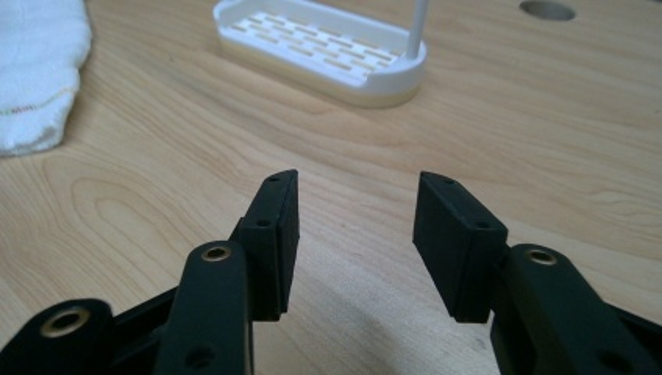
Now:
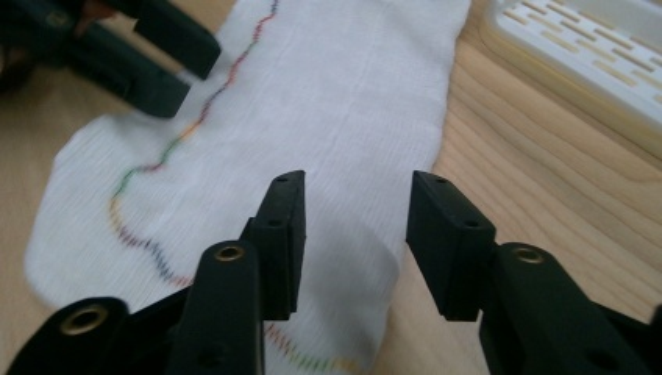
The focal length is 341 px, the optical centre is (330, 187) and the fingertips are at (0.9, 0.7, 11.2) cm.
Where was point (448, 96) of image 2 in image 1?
[183, 85]
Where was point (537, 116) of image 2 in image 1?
[254, 88]
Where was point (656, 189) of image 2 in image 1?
[329, 116]
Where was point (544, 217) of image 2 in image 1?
[245, 149]
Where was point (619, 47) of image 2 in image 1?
[308, 35]
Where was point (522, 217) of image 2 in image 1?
[229, 153]
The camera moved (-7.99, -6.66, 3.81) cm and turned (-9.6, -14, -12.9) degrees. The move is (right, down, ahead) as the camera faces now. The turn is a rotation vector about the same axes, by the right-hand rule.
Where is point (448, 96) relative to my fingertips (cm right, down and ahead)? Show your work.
In image 1: (183, 85)
Lens distortion: small
With the camera's turn undone = (183, 85) rotated by (9.6, 14, 12.9) degrees = (299, 6)
Disparity in x = 299 - 448 = -149 px
Pixels from centre = 299 - 330 = -31 px
Depth = (focal length * move right - pixels from centre * move ahead) / disparity = (341 * (-7.99) - (-31) * 3.81) / (-149) = (-2724.59 - (-118.11)) / (-149) = -2606.48 / (-149) = 17.5 cm
Right of the camera = (x - centre x) * depth / focal length = (448 - 330) * 17.5 / 341 = 6.1 cm
Down from the camera = (y - centre y) * depth / focal length = (96 - 187) * 17.5 / 341 = -4.7 cm
From the fingertips = (right, down, depth) - fingertips = (6.1, -4.7, 17.5) - (0.9, 0.7, 11.2) = (5.2, -5.4, 6.3) cm
If I closed now, would that point be between the fingertips? no
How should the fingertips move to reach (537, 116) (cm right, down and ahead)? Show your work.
In image 1: (254, 88)
Lens distortion: small
With the camera's turn undone = (254, 88) rotated by (9.6, 14, 12.9) degrees = (368, 19)
Disparity in x = 368 - 537 = -169 px
Pixels from centre = 368 - 330 = 38 px
Depth = (focal length * move right - pixels from centre * move ahead) / disparity = (341 * (-7.99) - 38 * 3.81) / (-169) = (-2724.59 - 144.78) / (-169) = -2869.37 / (-169) = 17.0 cm
Right of the camera = (x - centre x) * depth / focal length = (537 - 330) * 17.0 / 341 = 10.3 cm
Down from the camera = (y - centre y) * depth / focal length = (116 - 187) * 17.0 / 341 = -3.5 cm
From the fingertips = (right, down, depth) - fingertips = (10.3, -3.5, 17.0) - (0.9, 0.7, 11.2) = (9.4, -4.2, 5.8) cm
If I closed now, would that point be between the fingertips? no
